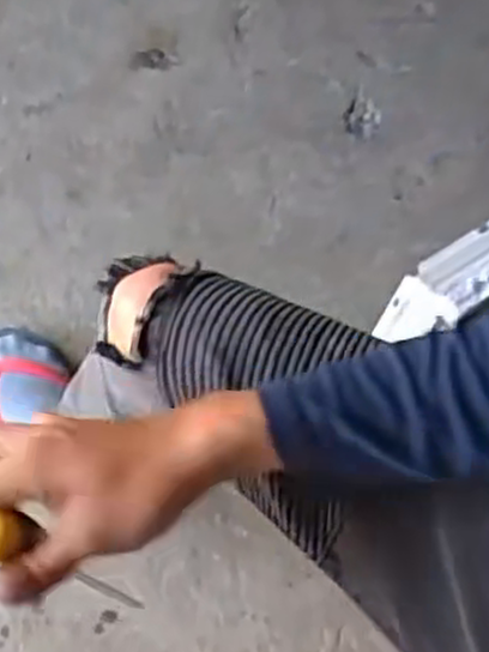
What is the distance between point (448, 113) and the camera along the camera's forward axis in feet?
4.512

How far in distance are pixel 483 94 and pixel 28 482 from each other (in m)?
1.131

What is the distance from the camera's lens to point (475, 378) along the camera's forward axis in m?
0.482

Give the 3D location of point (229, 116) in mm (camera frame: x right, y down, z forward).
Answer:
(-23, -304, 1307)

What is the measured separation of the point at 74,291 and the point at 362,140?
474 millimetres

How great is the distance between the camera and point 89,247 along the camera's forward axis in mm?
1242

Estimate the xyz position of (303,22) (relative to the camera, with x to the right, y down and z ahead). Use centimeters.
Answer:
(8.9, -46.5, 138.2)

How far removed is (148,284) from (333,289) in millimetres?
658

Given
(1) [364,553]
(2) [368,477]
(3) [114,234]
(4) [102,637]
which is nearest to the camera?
(2) [368,477]

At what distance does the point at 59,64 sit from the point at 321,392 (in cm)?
96.2

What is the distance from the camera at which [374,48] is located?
1.366m

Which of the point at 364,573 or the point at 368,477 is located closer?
the point at 368,477

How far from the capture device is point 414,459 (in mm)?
496

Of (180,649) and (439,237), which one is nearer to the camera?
(180,649)

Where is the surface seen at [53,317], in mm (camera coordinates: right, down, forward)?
(-251, -12, 1176)

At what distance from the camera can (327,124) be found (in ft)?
4.357

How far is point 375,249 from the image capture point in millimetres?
1268

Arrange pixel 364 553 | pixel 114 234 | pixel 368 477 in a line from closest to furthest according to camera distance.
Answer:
pixel 368 477
pixel 364 553
pixel 114 234

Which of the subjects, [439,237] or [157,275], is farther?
[439,237]

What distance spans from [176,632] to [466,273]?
506 mm

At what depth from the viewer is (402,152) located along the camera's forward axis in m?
1.325

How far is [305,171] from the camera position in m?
1.290

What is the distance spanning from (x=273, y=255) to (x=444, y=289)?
15.07 inches
